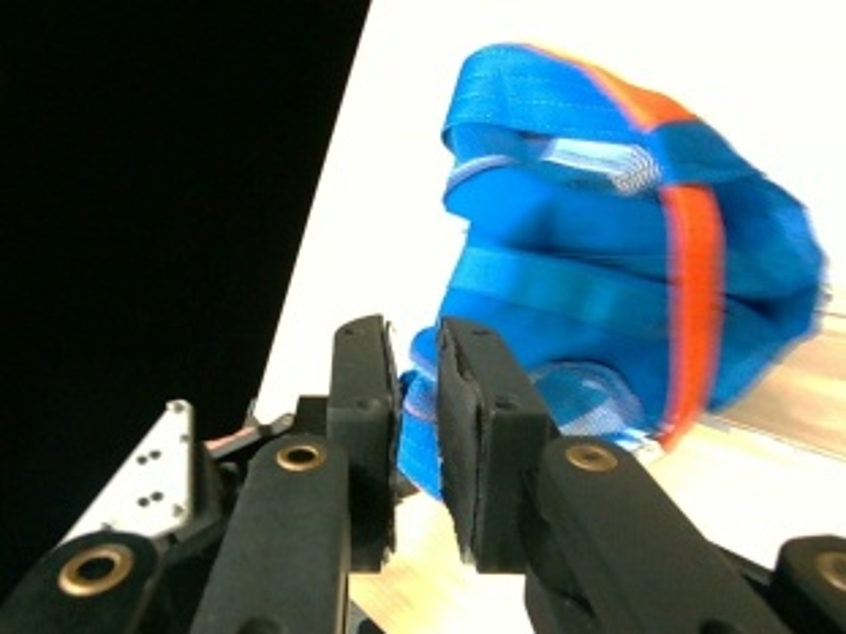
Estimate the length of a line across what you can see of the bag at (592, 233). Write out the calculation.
Real size ≈ 13.8 cm
Edges: (452, 99), (749, 383)
Size in pixels = √((749 − 452)² + (383 − 99)²) = 411 px
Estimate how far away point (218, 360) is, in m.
1.322
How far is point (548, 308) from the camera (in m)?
0.181
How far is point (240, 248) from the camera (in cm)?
127.3
